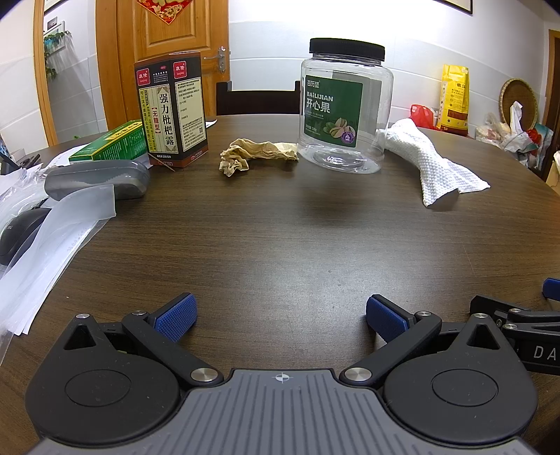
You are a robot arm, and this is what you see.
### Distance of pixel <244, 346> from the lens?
13.5 centimetres

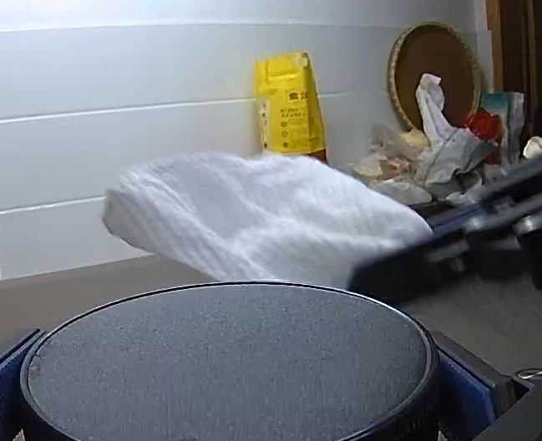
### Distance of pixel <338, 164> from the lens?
260.0 centimetres

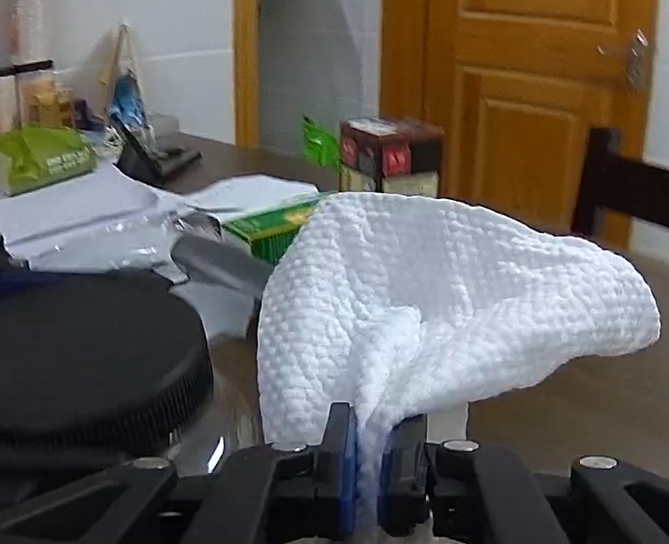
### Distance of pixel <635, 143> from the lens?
172.7 centimetres

